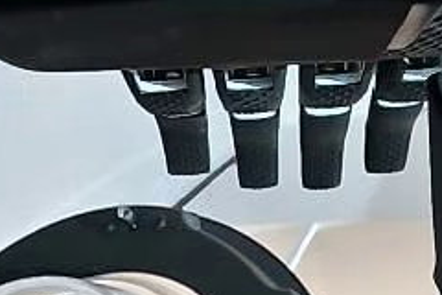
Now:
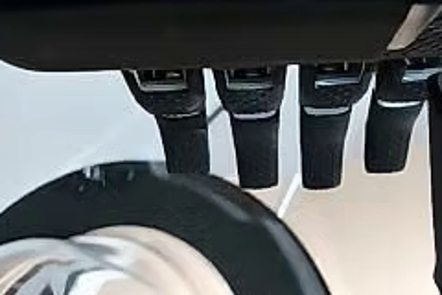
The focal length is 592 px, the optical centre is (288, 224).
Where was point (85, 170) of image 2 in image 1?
[118, 210]
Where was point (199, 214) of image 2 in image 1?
[226, 275]
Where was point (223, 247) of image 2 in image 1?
out of view
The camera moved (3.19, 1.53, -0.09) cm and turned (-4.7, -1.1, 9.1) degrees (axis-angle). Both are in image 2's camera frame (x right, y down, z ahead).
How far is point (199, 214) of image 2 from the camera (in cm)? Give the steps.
In image 1: (226, 275)
Lens distortion: small
Corrected for the turn = (226, 275) rotated by (4.7, 1.1, -9.1) degrees = (243, 235)
Shift in x = 243 - 199 = 44 px
Pixels from centre = 243 - 288 = -45 px
Depth = (focal length * move right - pixels from centre * move ahead) / shift = (592 * 3.19 - (-45) * (-0.09)) / 44 = (1888.48 - 4.05) / 44 = 1884.43 / 44 = 42.8 cm
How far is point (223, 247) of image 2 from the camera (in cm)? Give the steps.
In image 1: out of view, so can't triangulate
Depth ≈ 41.6 cm
